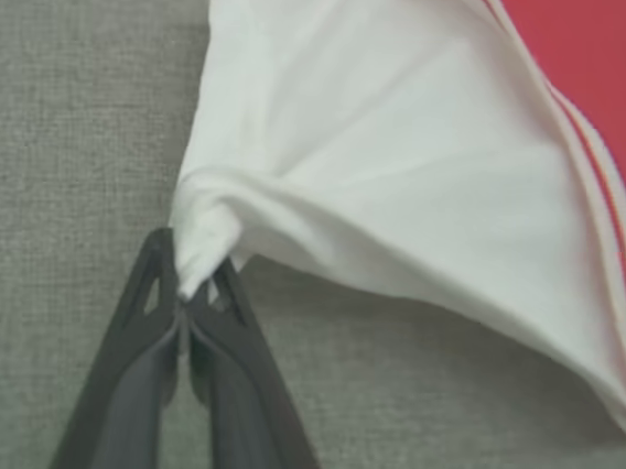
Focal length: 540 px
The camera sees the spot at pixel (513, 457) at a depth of 14.1 centimeters.
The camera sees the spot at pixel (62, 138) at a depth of 12.9 centimeters.
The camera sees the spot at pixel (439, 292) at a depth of 13.5 centimeters.
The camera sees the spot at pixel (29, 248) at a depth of 11.7 centimeters.
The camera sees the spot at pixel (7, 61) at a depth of 13.3 centimeters.
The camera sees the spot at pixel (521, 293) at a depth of 14.1 centimeters.
